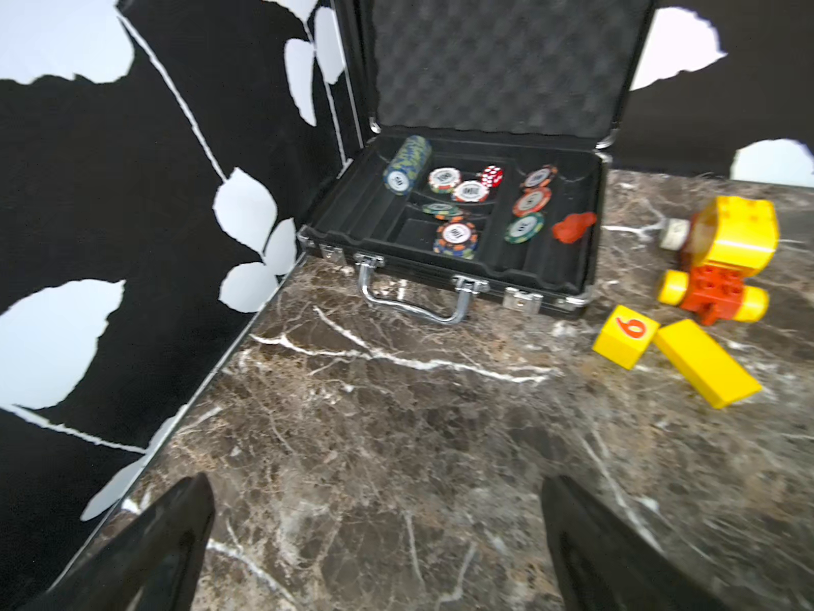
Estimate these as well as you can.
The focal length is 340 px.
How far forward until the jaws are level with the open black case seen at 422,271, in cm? 23.7 cm
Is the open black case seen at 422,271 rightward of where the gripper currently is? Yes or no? Yes
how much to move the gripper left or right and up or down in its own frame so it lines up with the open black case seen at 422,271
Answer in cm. 4.5 cm right / 3.9 cm down
